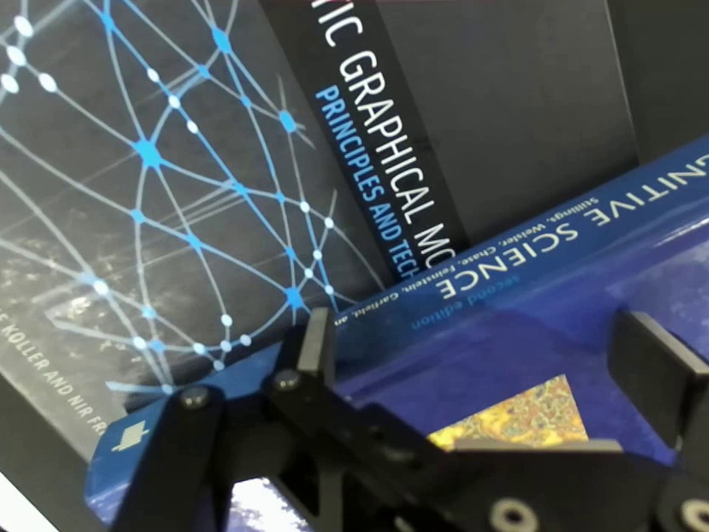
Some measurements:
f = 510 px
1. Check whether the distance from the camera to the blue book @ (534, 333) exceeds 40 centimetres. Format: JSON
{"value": false}
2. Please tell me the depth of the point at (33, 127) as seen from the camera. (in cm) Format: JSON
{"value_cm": 15.3}
